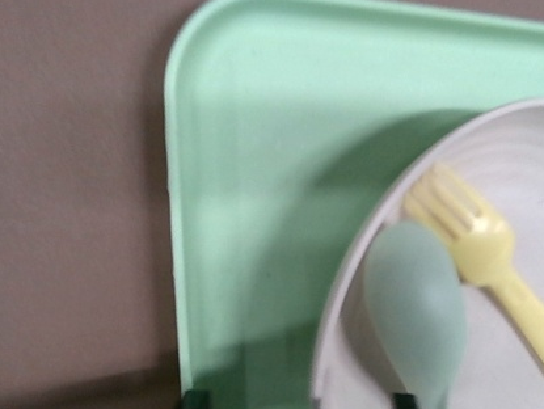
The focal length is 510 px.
Input: Let me know the depth of the spot at pixel (450, 68).
Output: About 193 mm.
Input: Let me know the depth of the spot at pixel (407, 87).
Output: About 187 mm.
Input: Let me know the depth of the spot at pixel (36, 123).
Output: About 156 mm.
Input: Let me know the depth of the spot at pixel (408, 295).
Output: About 162 mm.
Input: Let me know the depth of the spot at pixel (513, 237).
Output: About 187 mm.
Input: Let me know the depth of the spot at pixel (91, 341).
Output: About 166 mm.
Input: What's the camera depth reading for the spot at pixel (389, 282)?
Output: About 164 mm.
